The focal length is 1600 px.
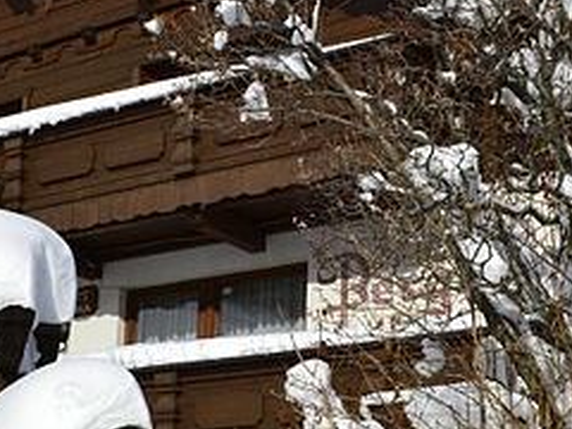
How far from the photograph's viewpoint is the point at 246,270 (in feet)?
44.3

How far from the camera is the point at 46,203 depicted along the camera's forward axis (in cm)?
1365

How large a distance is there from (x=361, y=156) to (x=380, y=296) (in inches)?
45.4

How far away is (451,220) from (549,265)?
0.52 meters

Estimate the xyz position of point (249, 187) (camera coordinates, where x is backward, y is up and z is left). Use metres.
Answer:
(-12.12, 0.21, 0.28)

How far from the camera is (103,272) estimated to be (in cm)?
1443

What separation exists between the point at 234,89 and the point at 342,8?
1.15 m

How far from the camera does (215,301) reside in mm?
13769

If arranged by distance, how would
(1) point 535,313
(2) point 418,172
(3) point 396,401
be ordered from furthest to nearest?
(2) point 418,172, (1) point 535,313, (3) point 396,401

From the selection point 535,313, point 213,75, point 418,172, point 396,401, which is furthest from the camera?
point 213,75

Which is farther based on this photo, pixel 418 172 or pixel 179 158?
pixel 179 158

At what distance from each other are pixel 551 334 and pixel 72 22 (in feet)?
30.8

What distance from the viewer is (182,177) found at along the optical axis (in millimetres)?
12606

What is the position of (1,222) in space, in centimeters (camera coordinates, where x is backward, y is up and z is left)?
(-795, -4, 143)

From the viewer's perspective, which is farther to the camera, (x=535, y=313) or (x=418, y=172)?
(x=418, y=172)

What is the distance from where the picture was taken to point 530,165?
28.6 ft

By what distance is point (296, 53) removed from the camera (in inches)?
390

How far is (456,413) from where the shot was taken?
582 centimetres

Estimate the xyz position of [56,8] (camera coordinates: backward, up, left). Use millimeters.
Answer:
(-15257, 1988, 2209)

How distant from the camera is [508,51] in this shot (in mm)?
8881

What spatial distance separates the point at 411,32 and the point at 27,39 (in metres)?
5.86

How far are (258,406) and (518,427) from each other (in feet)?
20.8

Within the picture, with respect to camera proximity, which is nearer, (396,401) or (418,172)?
(396,401)
